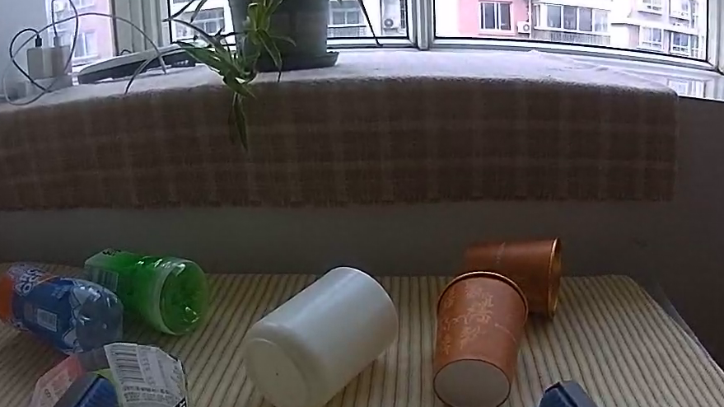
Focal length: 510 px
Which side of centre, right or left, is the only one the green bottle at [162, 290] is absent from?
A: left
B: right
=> B
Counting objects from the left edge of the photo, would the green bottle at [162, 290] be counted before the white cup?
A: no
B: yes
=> B
